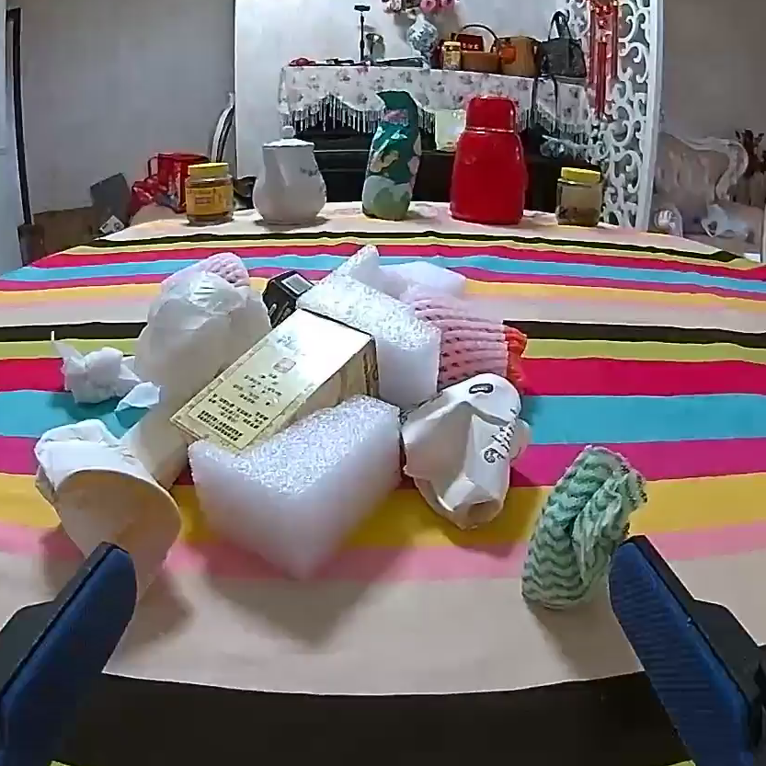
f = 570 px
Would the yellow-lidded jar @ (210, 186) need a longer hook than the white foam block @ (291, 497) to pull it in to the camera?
yes
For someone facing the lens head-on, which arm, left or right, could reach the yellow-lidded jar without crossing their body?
right
